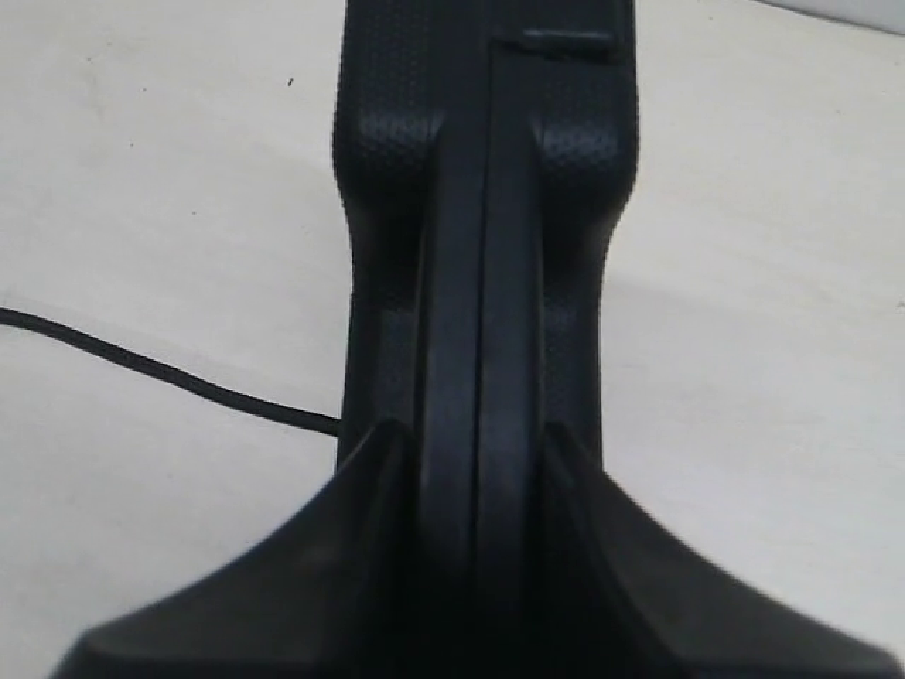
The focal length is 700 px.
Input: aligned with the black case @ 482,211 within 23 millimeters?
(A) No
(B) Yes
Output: (A) No
